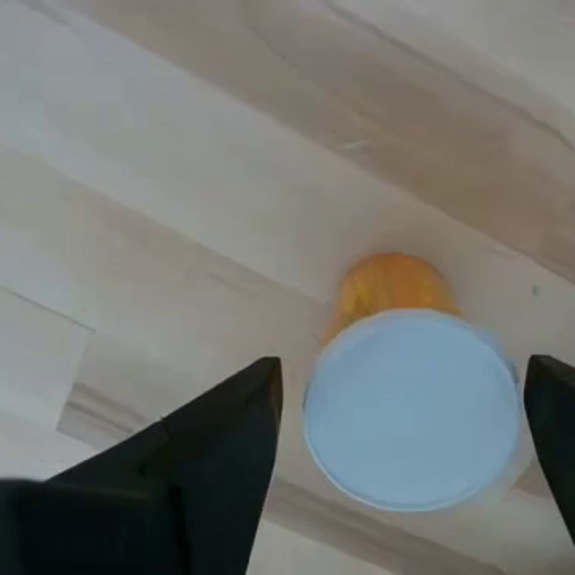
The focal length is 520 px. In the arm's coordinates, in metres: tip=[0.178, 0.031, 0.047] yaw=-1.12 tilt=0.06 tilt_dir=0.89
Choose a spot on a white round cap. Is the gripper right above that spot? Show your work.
White round cap: at (412, 408)
Spot straight below the gripper: (406, 377)
Offset right in the picture ≈ 0.001 m
Offset up in the picture ≈ -0.003 m
Picture right, in the arm's axes = (cos(yaw), sin(yaw)) = (cos(-1.12), sin(-1.12)) = (0.436, -0.900)
Picture up, in the arm's axes = (-sin(yaw), cos(yaw)) = (0.900, 0.436)
Move = offset right × picture right + offset up × picture up = 0.001 × (0.436, -0.900) + (-0.003) × (0.900, 0.436) = (-0.002, -0.002) m
Goal = tip + move = (0.178, 0.031) + (-0.002, -0.002) = (0.176, 0.029) m
Distance to move = √((-0.002)² + (-0.002)²) = 0.003 m
Lined up (within 0.02 m)? 0.003 < 0.02, so yes
